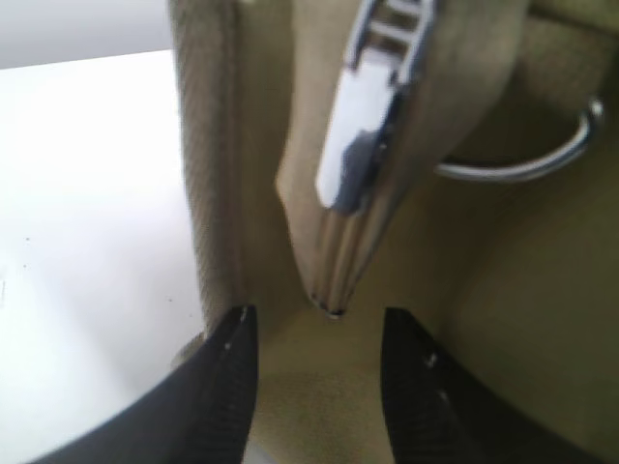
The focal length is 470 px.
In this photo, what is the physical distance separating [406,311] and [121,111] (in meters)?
0.278

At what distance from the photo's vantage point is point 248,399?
108 millimetres

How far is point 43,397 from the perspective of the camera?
6.30 inches

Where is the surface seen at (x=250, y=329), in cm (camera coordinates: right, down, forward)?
(-1.3, 2.6, 10.8)

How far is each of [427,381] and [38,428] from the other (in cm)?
13.2

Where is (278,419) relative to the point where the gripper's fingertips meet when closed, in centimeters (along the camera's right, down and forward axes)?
(-1.2, 3.1, 2.8)

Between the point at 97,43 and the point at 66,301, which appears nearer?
the point at 66,301

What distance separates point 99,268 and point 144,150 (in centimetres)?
10.4

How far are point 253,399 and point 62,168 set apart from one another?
0.206m

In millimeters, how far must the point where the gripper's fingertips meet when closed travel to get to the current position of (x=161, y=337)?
90

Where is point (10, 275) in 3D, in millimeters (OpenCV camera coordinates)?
(-124, 24, 199)

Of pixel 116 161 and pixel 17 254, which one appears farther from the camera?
pixel 116 161

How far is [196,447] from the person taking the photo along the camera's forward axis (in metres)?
0.066

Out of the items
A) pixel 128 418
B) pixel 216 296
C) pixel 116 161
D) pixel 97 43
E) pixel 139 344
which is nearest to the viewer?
pixel 128 418

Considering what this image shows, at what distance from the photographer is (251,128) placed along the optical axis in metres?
0.087

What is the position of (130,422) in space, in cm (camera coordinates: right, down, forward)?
(-2.6, 3.1, 7.1)

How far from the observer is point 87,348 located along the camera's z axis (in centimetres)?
17.7

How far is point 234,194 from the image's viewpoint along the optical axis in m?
0.096

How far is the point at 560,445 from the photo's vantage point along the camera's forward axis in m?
0.065

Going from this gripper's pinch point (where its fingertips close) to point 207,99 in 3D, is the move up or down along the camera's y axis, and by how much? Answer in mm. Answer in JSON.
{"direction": "up", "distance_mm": 51}

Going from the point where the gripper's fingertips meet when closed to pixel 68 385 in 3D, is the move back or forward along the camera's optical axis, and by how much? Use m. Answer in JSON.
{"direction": "forward", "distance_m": 0.044}

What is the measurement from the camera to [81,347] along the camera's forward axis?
17.7cm

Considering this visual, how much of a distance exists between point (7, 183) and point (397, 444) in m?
0.235

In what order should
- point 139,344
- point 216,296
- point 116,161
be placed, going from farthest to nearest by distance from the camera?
point 116,161 → point 139,344 → point 216,296

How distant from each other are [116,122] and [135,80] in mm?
71

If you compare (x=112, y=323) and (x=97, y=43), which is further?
(x=97, y=43)

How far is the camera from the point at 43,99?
0.323 meters
